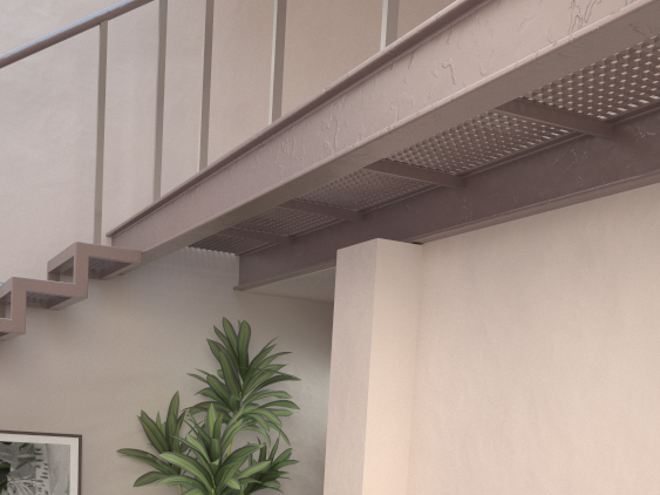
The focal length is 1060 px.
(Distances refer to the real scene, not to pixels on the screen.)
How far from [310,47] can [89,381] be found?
226 cm

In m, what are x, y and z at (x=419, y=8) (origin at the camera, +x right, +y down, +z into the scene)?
(0.55, -1.35, 6.89)

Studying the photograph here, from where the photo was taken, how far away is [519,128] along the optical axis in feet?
10.6

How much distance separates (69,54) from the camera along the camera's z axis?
611 cm

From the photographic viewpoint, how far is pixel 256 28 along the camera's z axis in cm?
650

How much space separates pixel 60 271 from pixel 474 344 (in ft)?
9.21

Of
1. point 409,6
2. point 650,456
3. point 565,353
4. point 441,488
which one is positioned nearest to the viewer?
point 650,456

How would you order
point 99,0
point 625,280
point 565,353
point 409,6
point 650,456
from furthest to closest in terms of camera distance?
point 409,6 → point 99,0 → point 565,353 → point 625,280 → point 650,456

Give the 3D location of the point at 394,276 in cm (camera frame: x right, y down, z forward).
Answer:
(24, 10, 409)

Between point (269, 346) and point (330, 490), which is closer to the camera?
point (330, 490)

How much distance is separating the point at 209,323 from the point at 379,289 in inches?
91.2

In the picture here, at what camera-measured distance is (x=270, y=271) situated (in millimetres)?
5771

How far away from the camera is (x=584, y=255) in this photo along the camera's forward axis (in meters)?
3.12

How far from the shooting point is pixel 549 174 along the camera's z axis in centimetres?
334

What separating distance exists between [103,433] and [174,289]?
88 cm

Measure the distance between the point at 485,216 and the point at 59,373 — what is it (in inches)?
119

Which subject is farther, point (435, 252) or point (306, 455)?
point (306, 455)

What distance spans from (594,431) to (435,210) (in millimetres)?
1322

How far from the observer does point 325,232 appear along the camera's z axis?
200 inches

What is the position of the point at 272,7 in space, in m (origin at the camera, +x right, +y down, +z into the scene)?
(-0.29, -1.26, 6.55)

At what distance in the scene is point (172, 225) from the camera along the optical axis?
478 centimetres

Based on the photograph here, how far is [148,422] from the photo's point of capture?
18.7 feet

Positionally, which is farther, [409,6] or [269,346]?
[409,6]
